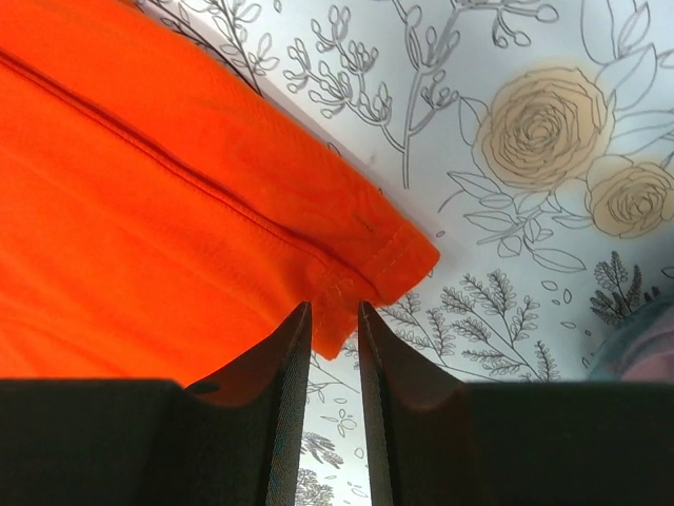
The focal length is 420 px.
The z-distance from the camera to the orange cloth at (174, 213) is 15 cm.
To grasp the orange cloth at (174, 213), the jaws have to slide left.
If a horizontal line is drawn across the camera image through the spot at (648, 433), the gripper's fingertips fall above it.
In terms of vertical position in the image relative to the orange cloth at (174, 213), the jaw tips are further down.
